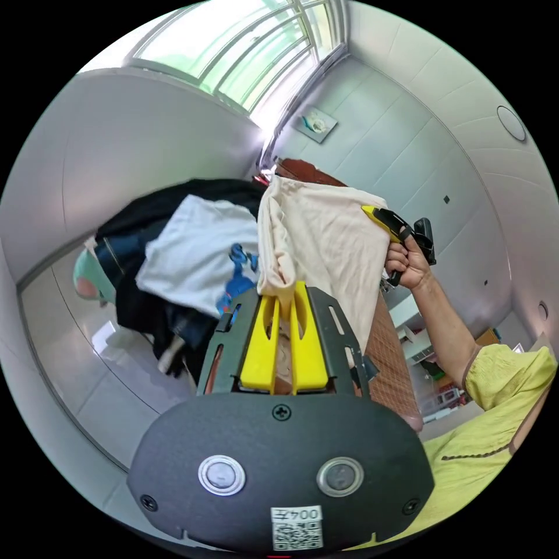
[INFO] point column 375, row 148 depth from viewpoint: 140.8 cm
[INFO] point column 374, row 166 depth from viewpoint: 155.4 cm
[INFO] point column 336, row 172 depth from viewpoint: 179.4 cm
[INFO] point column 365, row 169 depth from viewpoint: 163.0 cm
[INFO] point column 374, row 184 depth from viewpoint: 170.7 cm
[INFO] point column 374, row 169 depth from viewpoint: 157.7 cm
